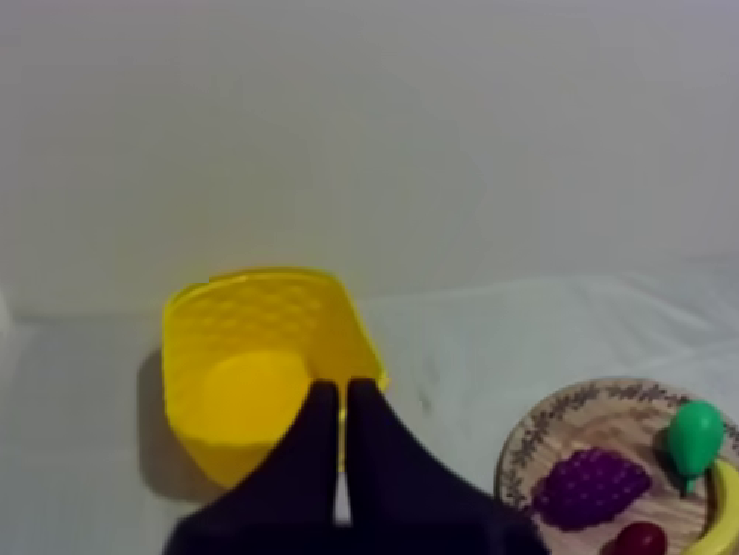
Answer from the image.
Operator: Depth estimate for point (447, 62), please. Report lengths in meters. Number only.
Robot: 0.623
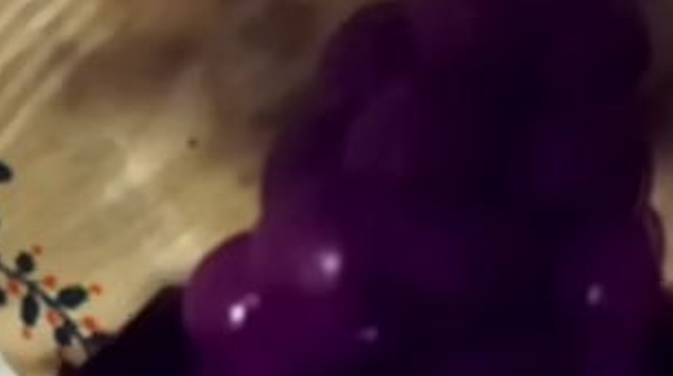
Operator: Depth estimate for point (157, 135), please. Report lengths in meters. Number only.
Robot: 0.160
